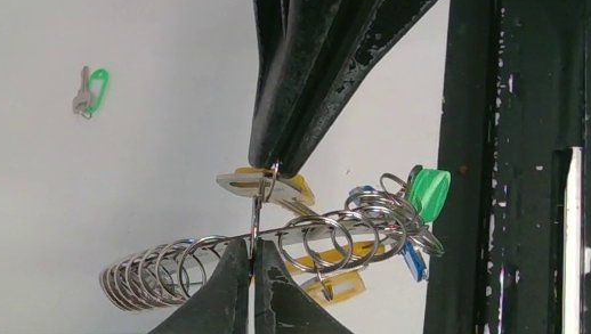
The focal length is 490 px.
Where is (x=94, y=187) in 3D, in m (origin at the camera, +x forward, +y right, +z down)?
(0.452, -0.191, 0.019)

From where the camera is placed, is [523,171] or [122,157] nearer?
[523,171]

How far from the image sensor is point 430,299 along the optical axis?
0.367m

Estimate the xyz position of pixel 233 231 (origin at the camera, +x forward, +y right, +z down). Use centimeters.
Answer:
(41.0, -5.3, 5.5)

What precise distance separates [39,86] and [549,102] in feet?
1.568

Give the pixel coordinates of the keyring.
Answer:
[150,275]

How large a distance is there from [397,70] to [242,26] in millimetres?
154

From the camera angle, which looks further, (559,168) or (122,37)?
(122,37)

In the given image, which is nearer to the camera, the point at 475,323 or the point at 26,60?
the point at 475,323

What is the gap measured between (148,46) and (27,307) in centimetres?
27.6

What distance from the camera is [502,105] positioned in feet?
1.305

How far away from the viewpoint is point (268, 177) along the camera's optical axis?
0.136 m

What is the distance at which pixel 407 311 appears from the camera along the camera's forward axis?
366 millimetres

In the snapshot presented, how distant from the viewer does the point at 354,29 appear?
10.6 centimetres

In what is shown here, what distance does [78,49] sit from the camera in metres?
0.508

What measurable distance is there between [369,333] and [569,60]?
0.850 feet

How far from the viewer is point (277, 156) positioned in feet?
0.424

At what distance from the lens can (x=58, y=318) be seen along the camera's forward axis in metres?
0.418
